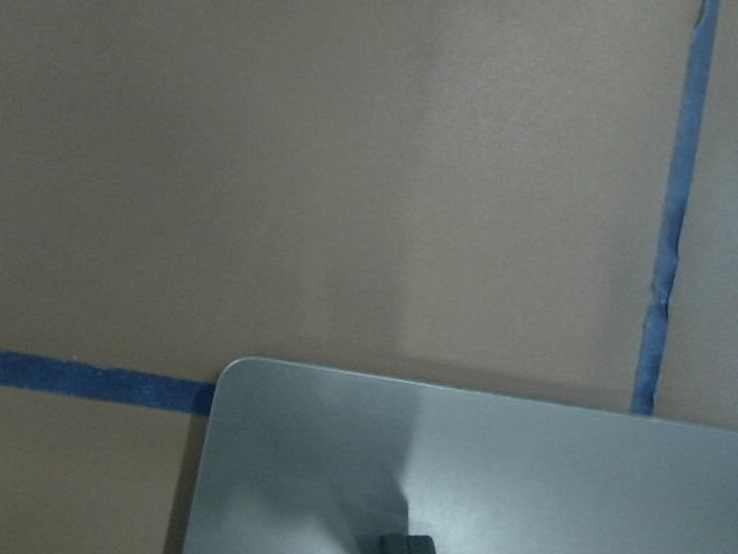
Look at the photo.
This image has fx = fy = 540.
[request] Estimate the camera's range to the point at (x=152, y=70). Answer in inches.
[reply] 6.3
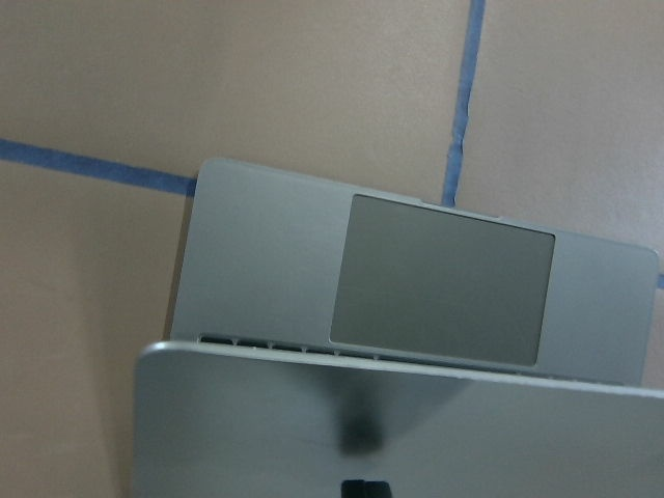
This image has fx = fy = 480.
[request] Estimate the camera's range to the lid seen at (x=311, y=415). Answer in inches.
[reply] 6.0
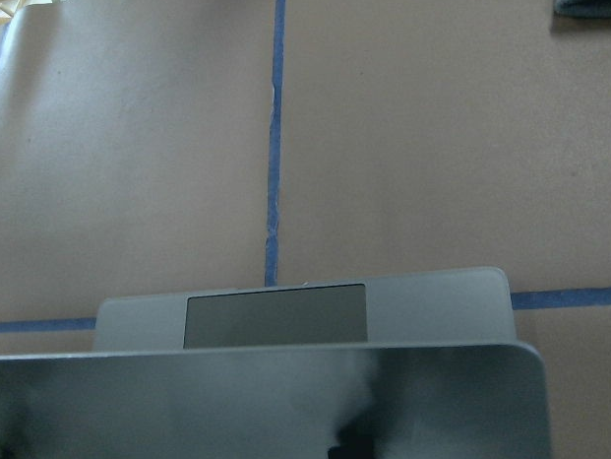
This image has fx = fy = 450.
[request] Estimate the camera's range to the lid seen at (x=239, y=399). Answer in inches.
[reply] 5.9
